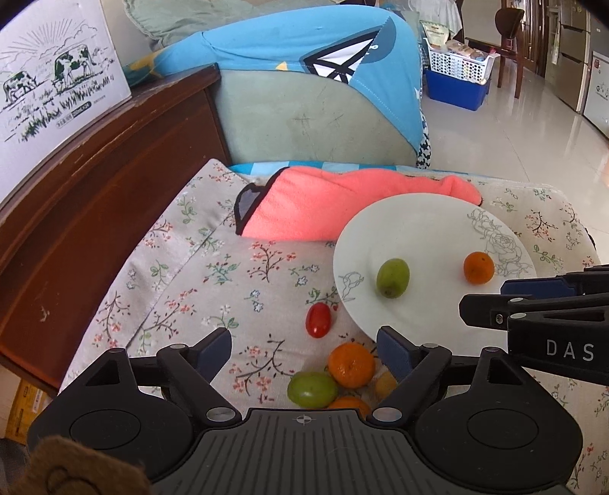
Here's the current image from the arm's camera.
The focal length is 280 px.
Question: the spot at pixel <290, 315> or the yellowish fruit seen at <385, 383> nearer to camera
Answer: It looks like the yellowish fruit seen at <385, 383> is nearer.

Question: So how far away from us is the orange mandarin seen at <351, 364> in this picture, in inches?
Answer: It's about 7.2 in away.

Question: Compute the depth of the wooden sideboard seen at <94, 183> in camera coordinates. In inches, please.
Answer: Its depth is about 8.8 in.

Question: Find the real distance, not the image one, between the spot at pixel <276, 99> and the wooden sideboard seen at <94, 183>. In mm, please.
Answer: It comes to 276 mm.

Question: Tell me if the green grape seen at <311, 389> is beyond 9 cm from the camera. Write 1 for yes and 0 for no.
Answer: 1

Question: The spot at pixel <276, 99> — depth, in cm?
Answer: 36.7 cm from the camera.

